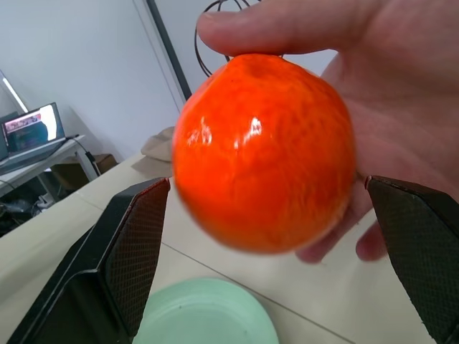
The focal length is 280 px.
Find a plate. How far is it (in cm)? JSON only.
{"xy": [199, 311], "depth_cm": 31.0}
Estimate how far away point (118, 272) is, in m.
0.064
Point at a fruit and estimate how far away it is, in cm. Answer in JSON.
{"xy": [263, 157], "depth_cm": 8.0}
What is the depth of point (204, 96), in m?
0.095
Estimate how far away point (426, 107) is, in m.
0.103
